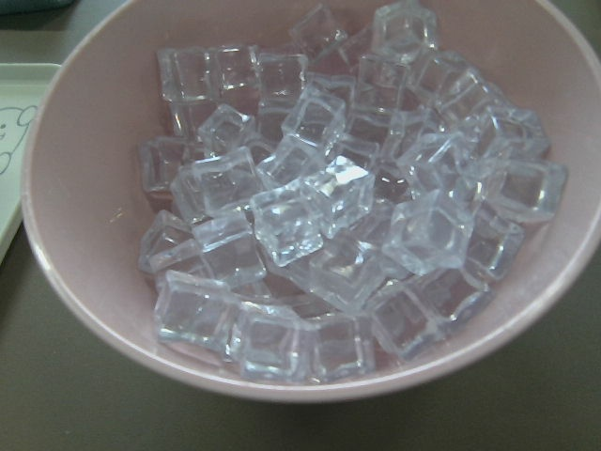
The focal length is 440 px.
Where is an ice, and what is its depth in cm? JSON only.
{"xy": [226, 240], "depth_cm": 17.5}
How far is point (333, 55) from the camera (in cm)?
21.5
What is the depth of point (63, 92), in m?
0.171
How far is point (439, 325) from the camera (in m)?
0.158
